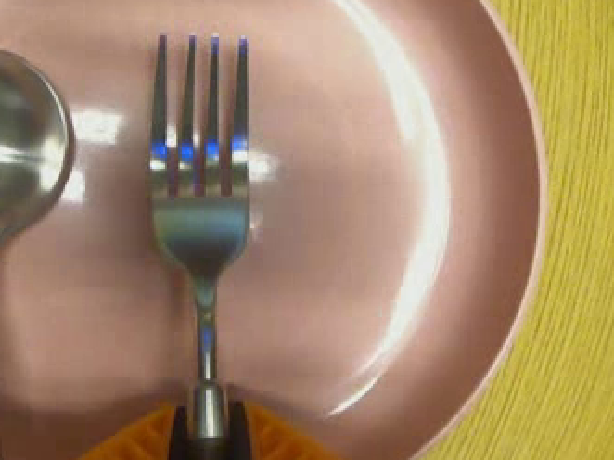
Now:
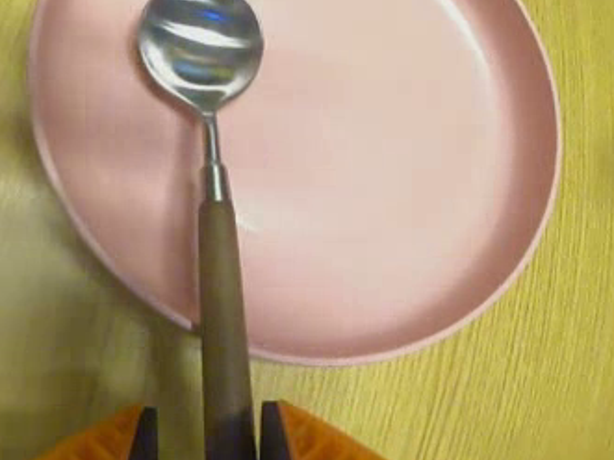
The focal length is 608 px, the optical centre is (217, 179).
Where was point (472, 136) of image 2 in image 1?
[407, 243]
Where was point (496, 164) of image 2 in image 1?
[437, 283]
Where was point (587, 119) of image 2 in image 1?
[605, 178]
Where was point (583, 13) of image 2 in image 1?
out of view
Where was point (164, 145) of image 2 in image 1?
out of view
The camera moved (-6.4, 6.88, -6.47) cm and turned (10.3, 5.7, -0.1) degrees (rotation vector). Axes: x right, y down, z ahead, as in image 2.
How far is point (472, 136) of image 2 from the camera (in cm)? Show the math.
Match in image 1: (407, 243)
Lens distortion: too large to triangulate
Estimated depth ≈ 22.4 cm
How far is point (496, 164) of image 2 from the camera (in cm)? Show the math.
Match in image 1: (437, 283)
Lens distortion: too large to triangulate
Estimated depth ≈ 22.2 cm
